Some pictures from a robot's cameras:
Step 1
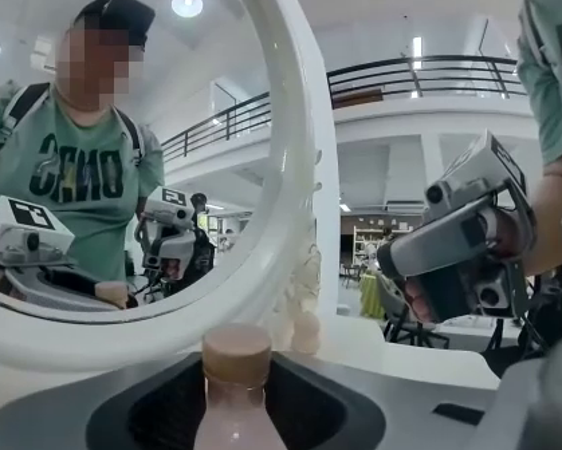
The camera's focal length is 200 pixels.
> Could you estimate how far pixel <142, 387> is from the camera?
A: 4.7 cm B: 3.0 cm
A
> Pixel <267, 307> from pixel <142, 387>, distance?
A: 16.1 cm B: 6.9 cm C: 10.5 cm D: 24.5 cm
A
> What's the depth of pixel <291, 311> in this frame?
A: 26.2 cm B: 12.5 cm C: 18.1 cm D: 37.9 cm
A
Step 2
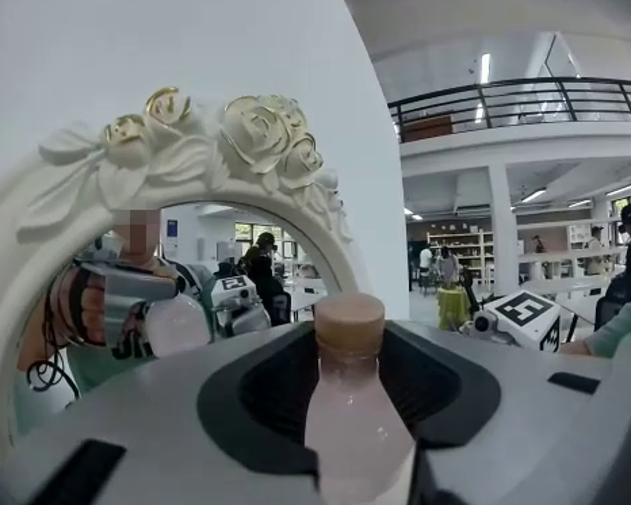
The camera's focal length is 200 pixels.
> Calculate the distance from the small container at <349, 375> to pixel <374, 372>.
1.3 cm
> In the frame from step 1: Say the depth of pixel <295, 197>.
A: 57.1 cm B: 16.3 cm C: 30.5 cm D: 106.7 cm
C
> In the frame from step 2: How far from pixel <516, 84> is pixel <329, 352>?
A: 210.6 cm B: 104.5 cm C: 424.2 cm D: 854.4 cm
C
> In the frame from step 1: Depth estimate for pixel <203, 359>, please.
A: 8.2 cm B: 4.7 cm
A
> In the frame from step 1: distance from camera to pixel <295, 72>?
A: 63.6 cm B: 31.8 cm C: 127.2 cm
B
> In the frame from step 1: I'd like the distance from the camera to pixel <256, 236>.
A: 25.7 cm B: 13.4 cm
A
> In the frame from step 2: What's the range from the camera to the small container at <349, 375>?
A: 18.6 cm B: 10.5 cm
B
